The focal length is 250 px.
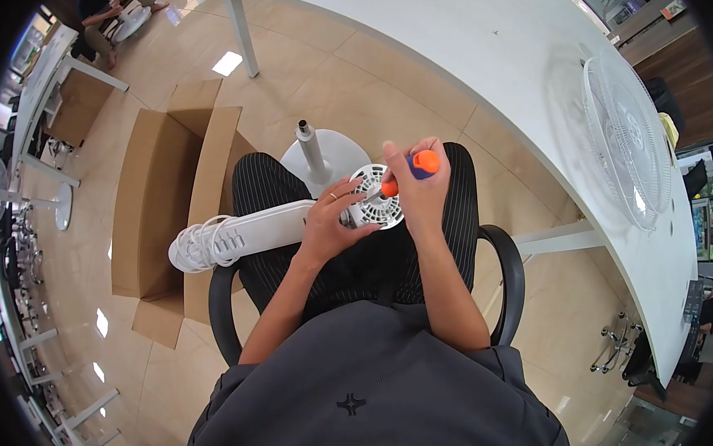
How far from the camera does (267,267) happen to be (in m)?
0.453

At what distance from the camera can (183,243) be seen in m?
0.406

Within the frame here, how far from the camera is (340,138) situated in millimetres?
1114

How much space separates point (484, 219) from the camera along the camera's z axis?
111.9 centimetres

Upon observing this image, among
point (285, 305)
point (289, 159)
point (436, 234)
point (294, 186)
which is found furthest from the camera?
point (289, 159)

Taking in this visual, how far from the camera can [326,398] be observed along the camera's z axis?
0.744 feet

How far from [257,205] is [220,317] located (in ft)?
0.769

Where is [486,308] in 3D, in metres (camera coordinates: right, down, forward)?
(0.647, 0.430, 1.090)

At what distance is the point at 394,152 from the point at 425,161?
0.115ft

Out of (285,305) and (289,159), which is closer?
(285,305)

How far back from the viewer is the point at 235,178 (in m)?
0.518

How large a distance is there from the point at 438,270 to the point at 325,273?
0.885 feet

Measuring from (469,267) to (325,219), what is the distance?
0.305 meters

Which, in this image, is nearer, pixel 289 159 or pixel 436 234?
pixel 436 234

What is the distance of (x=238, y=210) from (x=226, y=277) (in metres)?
0.142

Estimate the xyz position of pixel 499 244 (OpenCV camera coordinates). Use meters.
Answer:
(0.291, 0.043, 0.456)

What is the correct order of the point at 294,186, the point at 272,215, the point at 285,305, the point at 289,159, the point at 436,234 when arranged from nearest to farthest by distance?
the point at 436,234 < the point at 285,305 < the point at 272,215 < the point at 294,186 < the point at 289,159

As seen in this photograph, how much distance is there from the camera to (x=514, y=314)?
16.52 inches

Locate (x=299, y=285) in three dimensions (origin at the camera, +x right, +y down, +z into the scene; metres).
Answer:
(-0.088, 0.096, 0.372)

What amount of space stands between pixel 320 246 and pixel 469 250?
0.987ft

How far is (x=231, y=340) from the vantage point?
0.400 m

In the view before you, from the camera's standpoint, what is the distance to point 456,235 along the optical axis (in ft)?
1.539

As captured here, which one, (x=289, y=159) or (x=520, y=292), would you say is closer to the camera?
(x=520, y=292)
